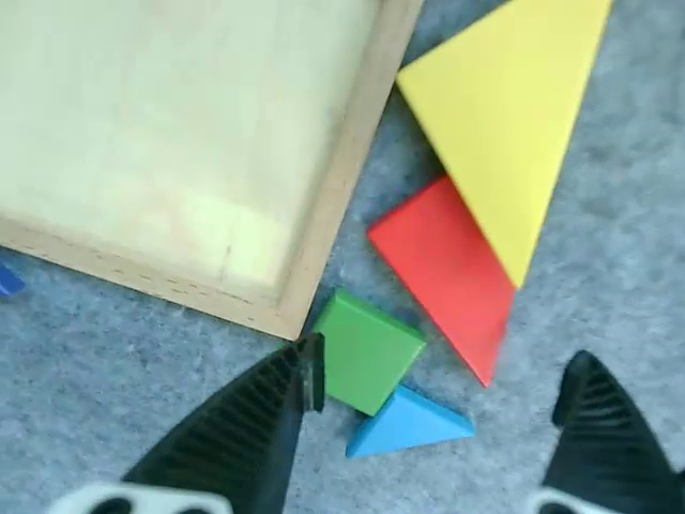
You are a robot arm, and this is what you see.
From the look of it, point (314, 298) is 16 cm from the camera.
Point (272, 448) sits 9 cm from the camera.
The camera is separated from point (140, 328) by 17 cm.
The z-distance from the camera to point (613, 275) is 16 cm.
The depth of point (406, 267) is 15 cm.
